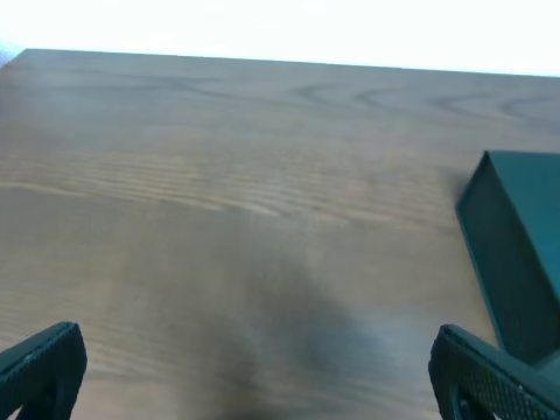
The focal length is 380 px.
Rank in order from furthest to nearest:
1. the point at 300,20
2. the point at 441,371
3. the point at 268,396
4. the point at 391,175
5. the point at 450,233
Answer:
the point at 300,20 → the point at 391,175 → the point at 450,233 → the point at 268,396 → the point at 441,371

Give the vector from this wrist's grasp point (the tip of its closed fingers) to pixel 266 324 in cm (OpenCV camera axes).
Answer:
(-0.5, 6.5, 23.0)

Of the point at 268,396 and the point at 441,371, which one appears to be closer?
the point at 441,371

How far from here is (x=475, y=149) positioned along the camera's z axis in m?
0.49

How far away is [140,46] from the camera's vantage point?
66.4cm

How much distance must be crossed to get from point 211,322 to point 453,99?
47.3 centimetres

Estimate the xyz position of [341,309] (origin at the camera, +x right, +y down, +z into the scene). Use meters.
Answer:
(0.053, 0.088, 0.337)

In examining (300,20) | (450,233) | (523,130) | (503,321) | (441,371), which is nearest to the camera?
(441,371)

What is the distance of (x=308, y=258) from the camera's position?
1.220 ft

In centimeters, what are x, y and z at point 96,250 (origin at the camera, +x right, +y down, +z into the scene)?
(-18.6, 4.1, 36.9)

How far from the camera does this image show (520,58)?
62.2cm

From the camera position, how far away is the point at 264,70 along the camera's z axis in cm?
61.6

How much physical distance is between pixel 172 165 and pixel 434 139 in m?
0.34

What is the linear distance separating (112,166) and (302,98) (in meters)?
0.28

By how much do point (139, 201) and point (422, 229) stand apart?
0.31 meters

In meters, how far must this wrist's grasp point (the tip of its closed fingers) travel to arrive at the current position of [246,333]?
0.24

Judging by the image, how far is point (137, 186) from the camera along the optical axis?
0.43m

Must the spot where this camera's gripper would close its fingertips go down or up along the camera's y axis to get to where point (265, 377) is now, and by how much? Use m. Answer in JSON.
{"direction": "down", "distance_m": 0.097}

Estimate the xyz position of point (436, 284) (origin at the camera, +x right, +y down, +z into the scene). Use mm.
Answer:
(144, 68, 358)

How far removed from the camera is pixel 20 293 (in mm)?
335

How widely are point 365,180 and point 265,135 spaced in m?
0.14

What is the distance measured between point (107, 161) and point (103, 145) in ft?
0.12

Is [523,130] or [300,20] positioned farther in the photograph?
[300,20]

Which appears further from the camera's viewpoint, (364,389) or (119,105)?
(119,105)

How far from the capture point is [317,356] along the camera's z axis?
308mm

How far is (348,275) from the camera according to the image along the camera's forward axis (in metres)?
0.36

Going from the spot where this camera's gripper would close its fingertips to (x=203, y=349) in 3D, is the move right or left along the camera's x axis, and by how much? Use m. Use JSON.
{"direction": "left", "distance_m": 0.056}
